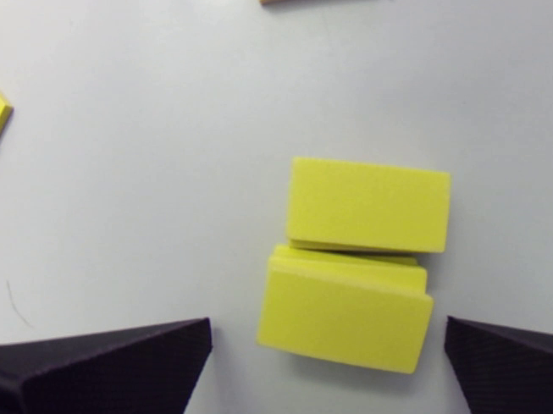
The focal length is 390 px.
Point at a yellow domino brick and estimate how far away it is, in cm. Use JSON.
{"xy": [366, 207], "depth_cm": 9.8}
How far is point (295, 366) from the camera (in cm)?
11.8
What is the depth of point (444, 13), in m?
0.109
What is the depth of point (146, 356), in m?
0.073
